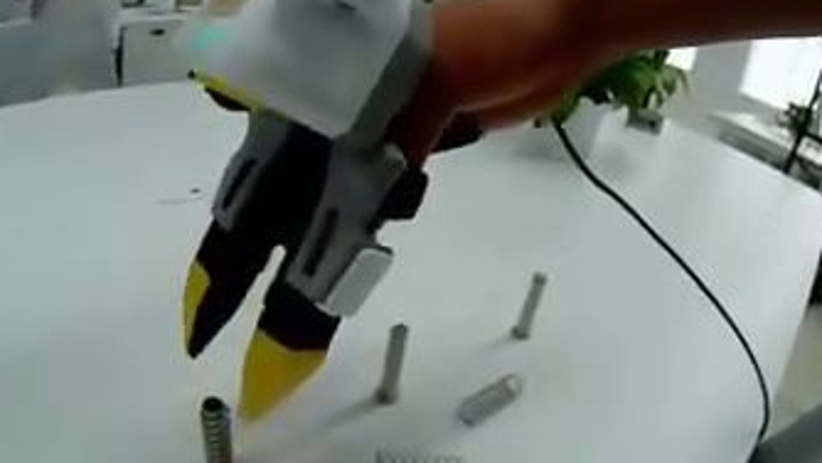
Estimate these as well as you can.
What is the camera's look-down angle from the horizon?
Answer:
approx. 26°
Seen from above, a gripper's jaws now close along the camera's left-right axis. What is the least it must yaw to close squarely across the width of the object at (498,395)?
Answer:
approx. 44°
